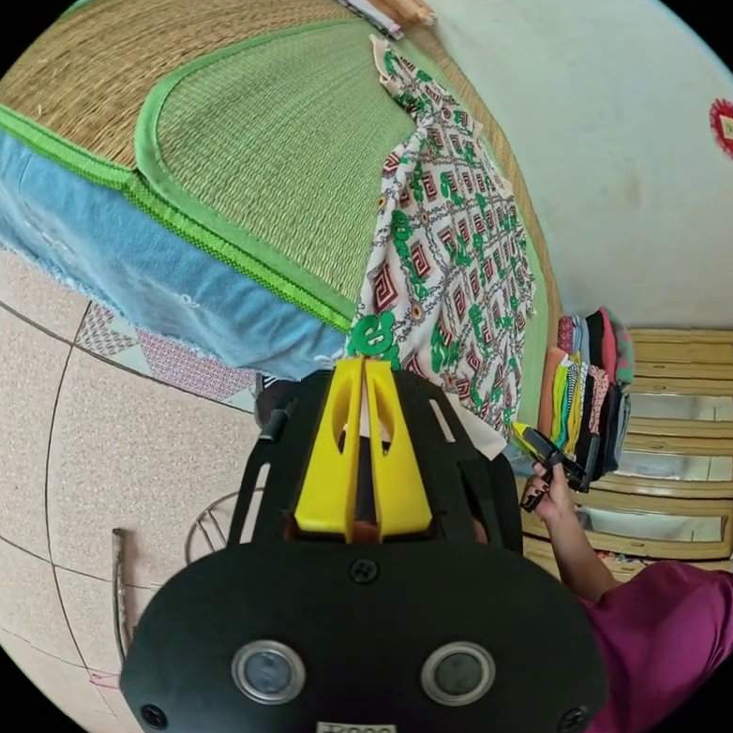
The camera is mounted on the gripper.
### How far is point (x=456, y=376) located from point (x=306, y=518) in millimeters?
345 mm

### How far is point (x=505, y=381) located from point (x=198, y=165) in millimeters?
608 mm

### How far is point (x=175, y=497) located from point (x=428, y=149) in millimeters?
1058 mm

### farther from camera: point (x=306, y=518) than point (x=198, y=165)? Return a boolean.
False

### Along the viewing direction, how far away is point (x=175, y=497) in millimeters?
624 mm

